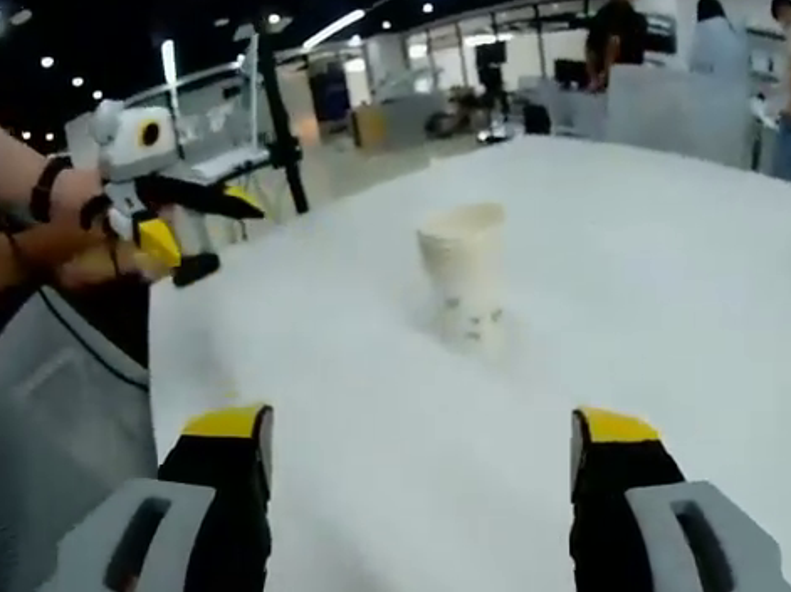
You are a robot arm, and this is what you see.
### What's your best estimate of how long the white paper cup at (464, 329) is? Don't use digits.
Twelve centimetres

### Is the white paper cup at (464, 329) more than 10 centimetres in width? True or false?
False

### Tell me which of the white paper cup at (464, 329) and the dark tripod pole at (286, 150) is more distant from the lens.
The dark tripod pole

### Between the white paper cup at (464, 329) and the dark tripod pole at (286, 150), how far is it? Don't use digits.
Sixty-eight centimetres

